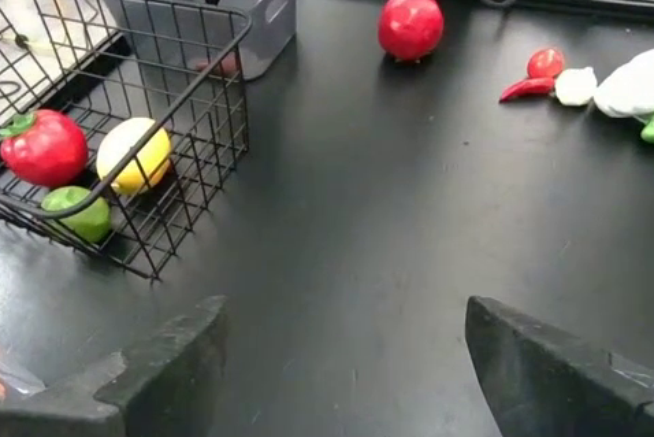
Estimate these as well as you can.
From the fingertips, the distance to the green stem comes to 15.8 inches.
From the fingertips, the distance to the red tomato seen at x=45, y=155 comes to 14.7 inches.
From the fingertips, the distance to the red chili pepper seen at x=531, y=86 comes to 16.7 inches.
